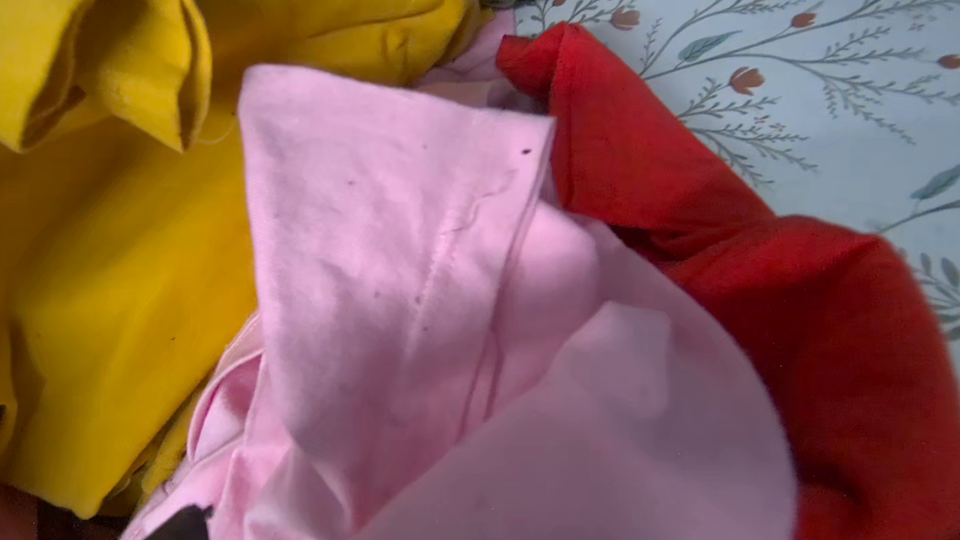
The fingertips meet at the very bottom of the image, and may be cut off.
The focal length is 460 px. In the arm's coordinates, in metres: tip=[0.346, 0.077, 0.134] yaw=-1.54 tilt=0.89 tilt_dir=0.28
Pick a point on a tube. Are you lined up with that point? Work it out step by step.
Tube: at (113, 54)
Going straight down, the gripper lands at: (513, 499)
Error right in the image ≈ -0.075 m
Error up in the image ≈ 0.105 m
Image right, in the arm's axes = (cos(yaw), sin(yaw)) = (cos(-1.54), sin(-1.54)) = (0.031, -1.000)
Image up, in the arm's axes = (-sin(yaw), cos(yaw)) = (1.000, 0.031)
Move = error right × image right + error up × image up = -0.075 × (0.031, -1.000) + 0.105 × (1.000, 0.031) = (0.103, 0.078) m
Target = tip + move = (0.346, 0.077) + (0.103, 0.078) = (0.449, 0.155) m
Distance to move = √(0.103² + 0.078²) = 0.129 m
Lined up (within 0.02 m)? 0.129 ≥ 0.02, so no
